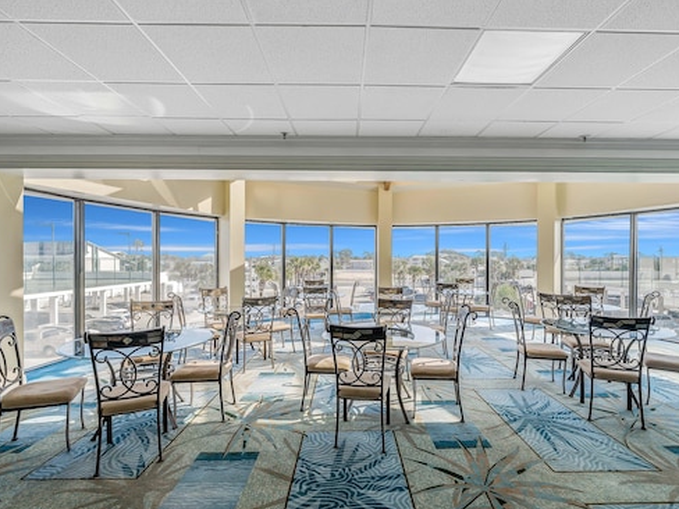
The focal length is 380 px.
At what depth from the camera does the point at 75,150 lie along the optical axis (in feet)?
15.1

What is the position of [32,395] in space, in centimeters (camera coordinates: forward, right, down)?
(324, -247, 115)

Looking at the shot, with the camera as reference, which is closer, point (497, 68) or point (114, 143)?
point (497, 68)

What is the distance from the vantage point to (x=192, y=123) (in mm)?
4097

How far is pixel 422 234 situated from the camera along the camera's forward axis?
1019cm

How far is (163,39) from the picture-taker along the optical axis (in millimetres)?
2528

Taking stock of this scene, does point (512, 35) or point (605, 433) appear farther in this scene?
point (605, 433)

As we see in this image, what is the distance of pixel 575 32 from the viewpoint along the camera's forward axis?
2.29 metres

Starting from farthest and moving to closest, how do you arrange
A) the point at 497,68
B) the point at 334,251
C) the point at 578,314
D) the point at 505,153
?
the point at 334,251 → the point at 578,314 → the point at 505,153 → the point at 497,68

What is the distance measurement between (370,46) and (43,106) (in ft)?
10.2

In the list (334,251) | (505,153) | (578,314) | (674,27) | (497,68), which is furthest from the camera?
(334,251)

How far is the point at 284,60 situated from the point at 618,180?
4668 mm

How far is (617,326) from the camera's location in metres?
3.44

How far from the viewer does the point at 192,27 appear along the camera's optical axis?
2.39 metres

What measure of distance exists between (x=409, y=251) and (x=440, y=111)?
6.74 meters

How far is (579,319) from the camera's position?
4.85 meters

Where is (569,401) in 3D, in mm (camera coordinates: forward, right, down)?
(4050, 2567, 1633)

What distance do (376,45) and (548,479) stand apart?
128 inches

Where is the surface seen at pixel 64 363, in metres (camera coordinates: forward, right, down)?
(6.05, -4.15, 1.67)

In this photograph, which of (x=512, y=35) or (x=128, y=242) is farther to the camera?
(x=128, y=242)

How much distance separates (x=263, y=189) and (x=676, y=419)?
26.3 ft

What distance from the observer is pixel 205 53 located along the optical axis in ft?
8.82

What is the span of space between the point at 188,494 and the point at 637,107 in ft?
16.1
